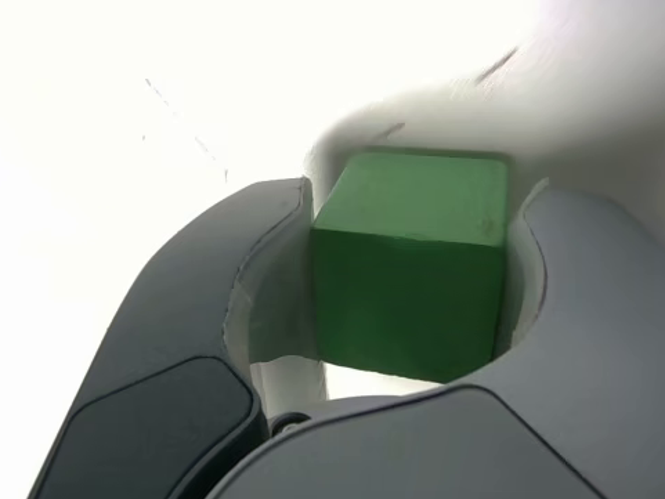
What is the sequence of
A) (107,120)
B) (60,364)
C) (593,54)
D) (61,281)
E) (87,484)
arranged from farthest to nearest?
(60,364)
(61,281)
(107,120)
(593,54)
(87,484)

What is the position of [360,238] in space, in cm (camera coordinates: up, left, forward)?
(0.2, -0.6, 11.0)

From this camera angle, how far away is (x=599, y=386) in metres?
0.063

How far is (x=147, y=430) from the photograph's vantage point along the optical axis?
0.215 feet

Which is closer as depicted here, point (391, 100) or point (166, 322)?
point (166, 322)

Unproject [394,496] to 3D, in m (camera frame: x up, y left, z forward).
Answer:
(-0.024, -0.006, 0.054)

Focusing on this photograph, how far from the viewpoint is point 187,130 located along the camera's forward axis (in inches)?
6.51

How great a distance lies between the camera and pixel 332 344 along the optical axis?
12.3cm

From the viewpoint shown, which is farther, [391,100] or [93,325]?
[93,325]

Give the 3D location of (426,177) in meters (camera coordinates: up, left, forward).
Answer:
(0.017, -0.022, 0.130)

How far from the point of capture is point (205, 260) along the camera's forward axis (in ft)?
0.300

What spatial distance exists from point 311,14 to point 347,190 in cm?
4.9

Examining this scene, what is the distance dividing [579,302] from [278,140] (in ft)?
0.347

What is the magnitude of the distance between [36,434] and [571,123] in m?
0.302

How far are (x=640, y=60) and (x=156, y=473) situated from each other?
0.425 ft

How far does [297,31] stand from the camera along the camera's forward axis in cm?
14.0

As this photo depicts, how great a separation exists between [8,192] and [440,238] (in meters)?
0.174

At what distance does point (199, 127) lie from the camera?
163 millimetres

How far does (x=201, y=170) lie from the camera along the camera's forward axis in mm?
172

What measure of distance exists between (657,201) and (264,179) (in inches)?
4.25

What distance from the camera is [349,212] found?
0.382 ft

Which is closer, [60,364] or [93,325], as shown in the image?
[93,325]

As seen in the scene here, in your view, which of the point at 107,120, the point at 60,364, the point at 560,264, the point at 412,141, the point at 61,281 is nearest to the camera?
the point at 560,264
